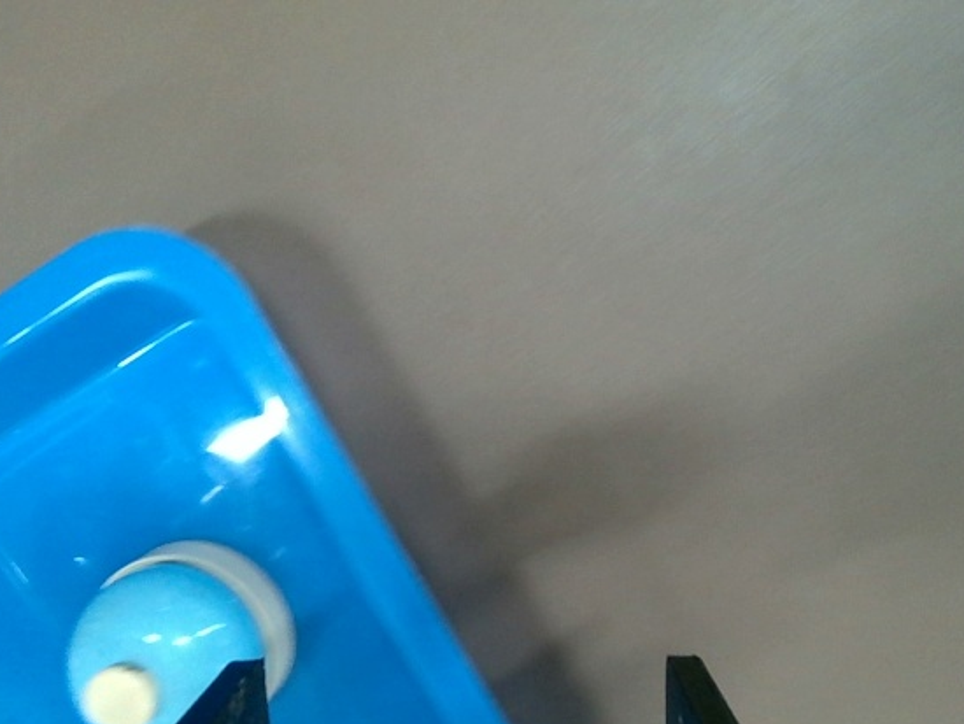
- Shift the hand to face the blue tray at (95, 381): how much over and up or down, in millimetres? Roughly is fine.
- left by 122 millimetres; up by 67 millimetres
- If we only count the gripper's forward direction, how far is the blue tray from the fingertips, in millimetres? Roughly is fine.
- 62 millimetres
